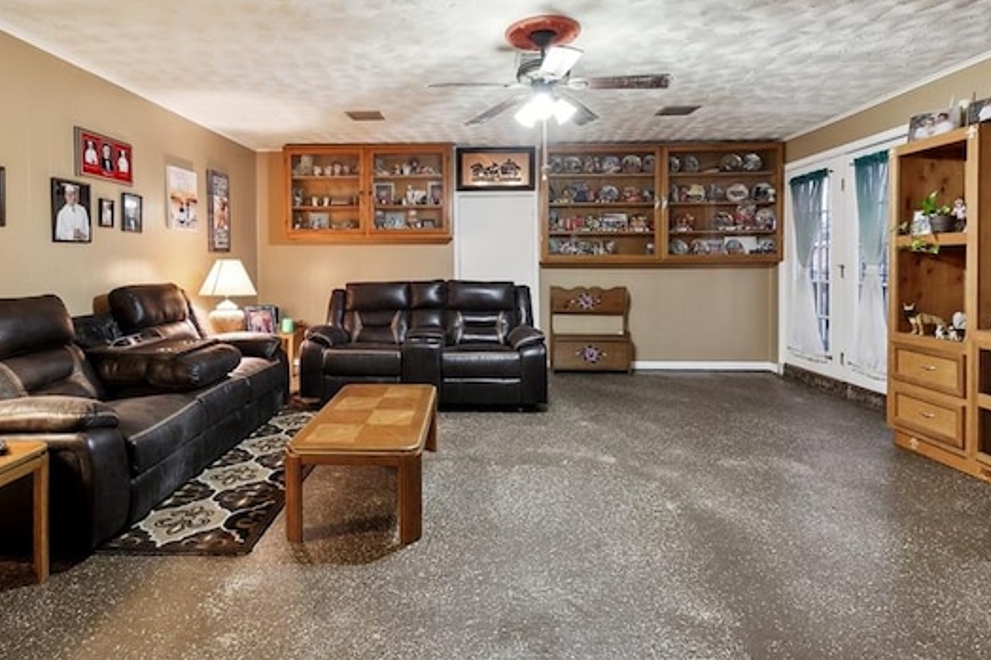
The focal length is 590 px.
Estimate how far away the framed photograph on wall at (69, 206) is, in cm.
361.3
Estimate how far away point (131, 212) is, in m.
4.242
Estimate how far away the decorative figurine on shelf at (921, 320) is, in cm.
374.6
